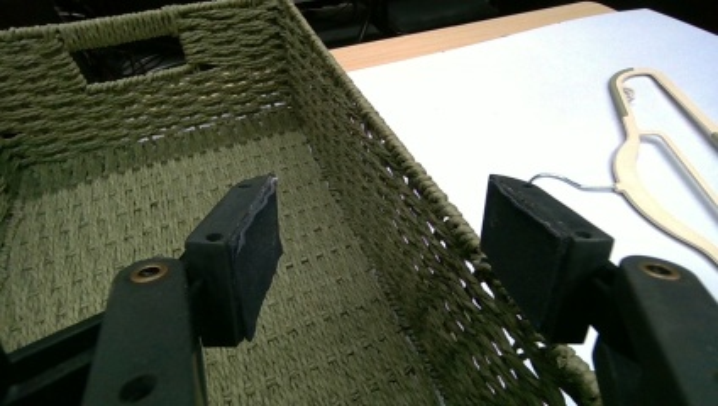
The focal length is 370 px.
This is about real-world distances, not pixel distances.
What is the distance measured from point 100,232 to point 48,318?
70 millimetres

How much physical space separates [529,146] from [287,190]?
0.24 m

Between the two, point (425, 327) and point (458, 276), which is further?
point (425, 327)

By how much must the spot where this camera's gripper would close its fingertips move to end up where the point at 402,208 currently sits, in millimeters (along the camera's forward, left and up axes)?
(76, -12, -1)

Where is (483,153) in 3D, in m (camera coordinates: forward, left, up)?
(0.356, -0.120, 0.049)

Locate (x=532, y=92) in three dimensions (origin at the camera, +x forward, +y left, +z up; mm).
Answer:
(427, -202, 130)

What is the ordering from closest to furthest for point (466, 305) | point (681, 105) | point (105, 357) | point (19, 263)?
point (105, 357) → point (466, 305) → point (19, 263) → point (681, 105)

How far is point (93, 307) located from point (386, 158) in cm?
21.9

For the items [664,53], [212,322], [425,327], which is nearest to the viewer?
[212,322]

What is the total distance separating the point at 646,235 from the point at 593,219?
3.9 cm

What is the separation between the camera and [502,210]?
3.80 inches

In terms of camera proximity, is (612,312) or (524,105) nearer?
(612,312)

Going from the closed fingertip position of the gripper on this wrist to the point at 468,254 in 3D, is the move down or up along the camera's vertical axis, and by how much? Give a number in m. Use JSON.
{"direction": "down", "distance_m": 0.018}

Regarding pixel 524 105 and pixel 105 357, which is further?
pixel 524 105

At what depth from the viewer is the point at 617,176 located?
1.094ft

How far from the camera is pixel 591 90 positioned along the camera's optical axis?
432mm

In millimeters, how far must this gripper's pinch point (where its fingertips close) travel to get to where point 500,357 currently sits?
78

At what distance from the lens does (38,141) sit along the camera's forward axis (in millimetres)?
311

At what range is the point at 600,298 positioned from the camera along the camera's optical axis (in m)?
0.07

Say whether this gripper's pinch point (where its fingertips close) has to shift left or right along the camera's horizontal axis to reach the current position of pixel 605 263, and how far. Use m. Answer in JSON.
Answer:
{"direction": "right", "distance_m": 0.041}

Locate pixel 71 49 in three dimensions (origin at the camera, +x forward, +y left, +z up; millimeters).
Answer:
(280, 220, 118)

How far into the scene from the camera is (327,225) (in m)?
0.29

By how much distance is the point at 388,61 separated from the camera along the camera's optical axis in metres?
0.49

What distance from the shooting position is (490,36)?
540 mm

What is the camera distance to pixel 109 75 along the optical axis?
59.75 inches

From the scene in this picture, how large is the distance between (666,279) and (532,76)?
446mm

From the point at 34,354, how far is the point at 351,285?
7.94 inches
